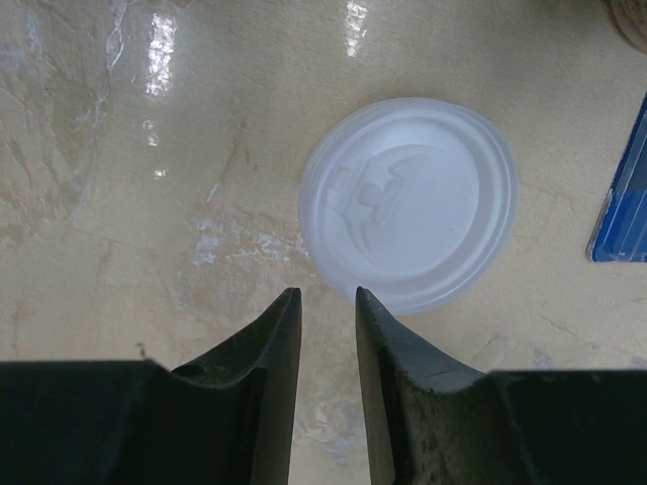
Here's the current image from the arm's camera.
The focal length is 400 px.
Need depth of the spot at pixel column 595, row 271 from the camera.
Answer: Approximately 9.1 inches.
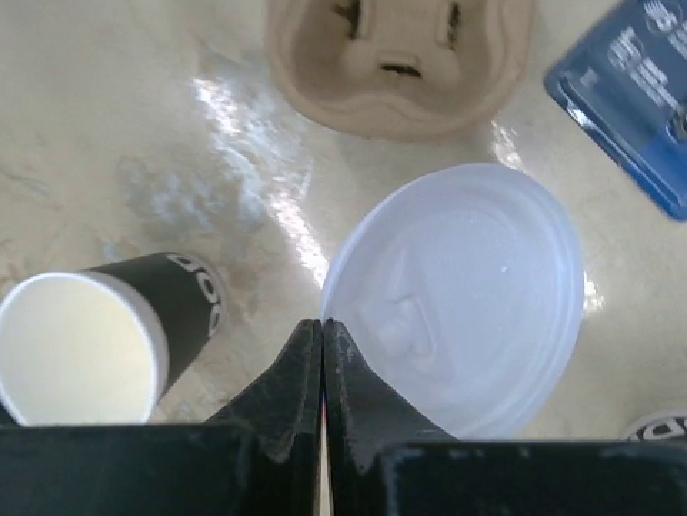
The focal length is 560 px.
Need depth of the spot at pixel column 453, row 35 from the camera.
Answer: Approximately 10.0 inches.
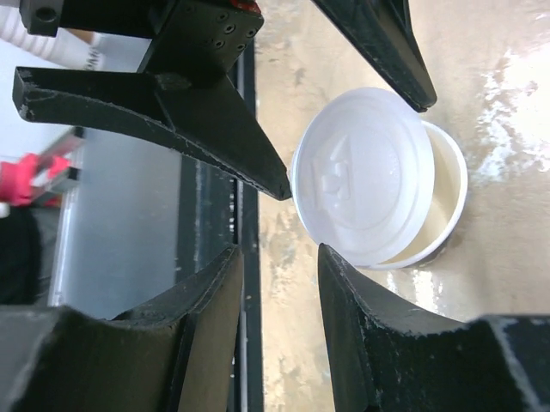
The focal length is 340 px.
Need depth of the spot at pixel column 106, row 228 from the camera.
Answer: Approximately 25.0 inches.
